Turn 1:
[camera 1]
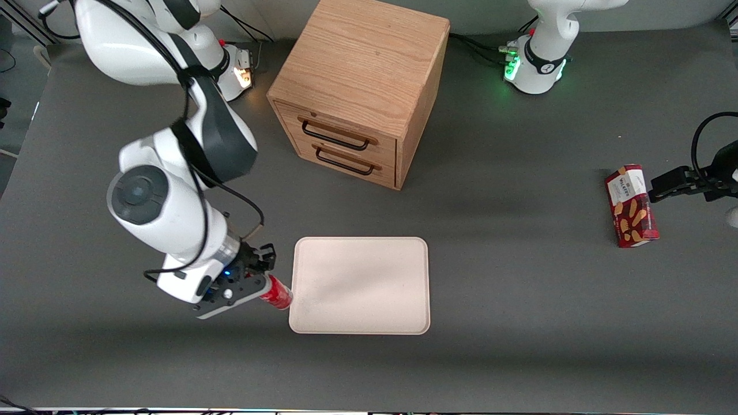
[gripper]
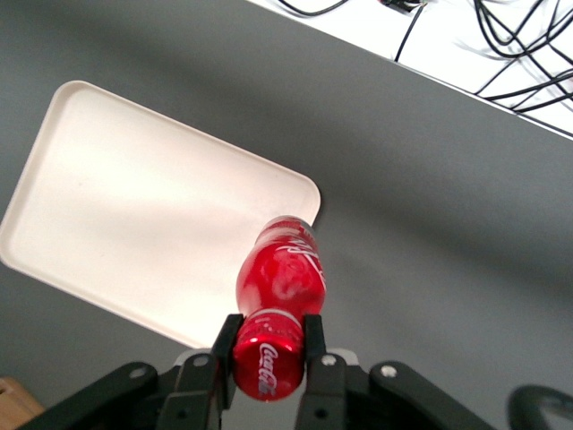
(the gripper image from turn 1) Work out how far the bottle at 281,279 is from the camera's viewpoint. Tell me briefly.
Roughly 160 mm.

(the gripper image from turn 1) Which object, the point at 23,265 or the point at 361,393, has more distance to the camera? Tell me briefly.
The point at 23,265 is the farther one.

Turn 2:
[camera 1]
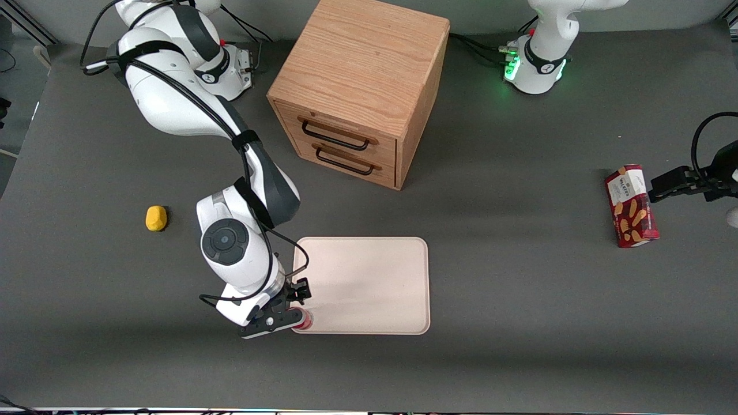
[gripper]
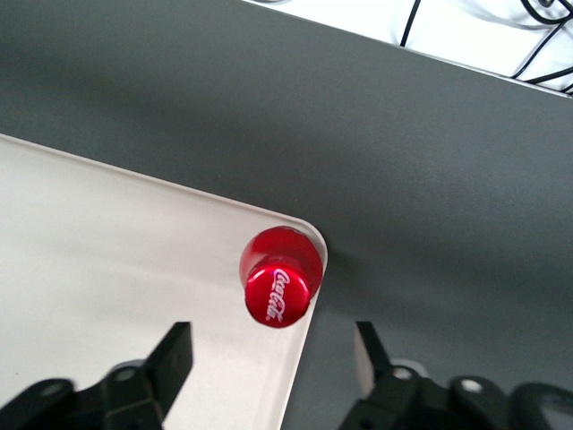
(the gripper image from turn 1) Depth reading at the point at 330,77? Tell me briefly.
It's 446 mm away.

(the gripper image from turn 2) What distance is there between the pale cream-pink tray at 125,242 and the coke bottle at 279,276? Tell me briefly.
Somewhere around 217 mm.

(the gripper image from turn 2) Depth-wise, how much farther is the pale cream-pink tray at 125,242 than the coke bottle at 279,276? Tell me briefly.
160 mm.

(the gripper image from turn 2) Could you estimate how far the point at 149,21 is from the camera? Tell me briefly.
It's about 320 mm away.

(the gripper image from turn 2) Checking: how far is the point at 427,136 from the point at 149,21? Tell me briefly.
approx 284 mm

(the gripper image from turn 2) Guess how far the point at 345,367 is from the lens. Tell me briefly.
320 mm from the camera.

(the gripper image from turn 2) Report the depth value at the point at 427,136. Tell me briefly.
That's 327 mm.

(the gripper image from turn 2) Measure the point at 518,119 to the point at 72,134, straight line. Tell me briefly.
Estimated: 424 mm.

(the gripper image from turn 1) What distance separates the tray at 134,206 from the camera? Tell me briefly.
Roughly 451 mm.

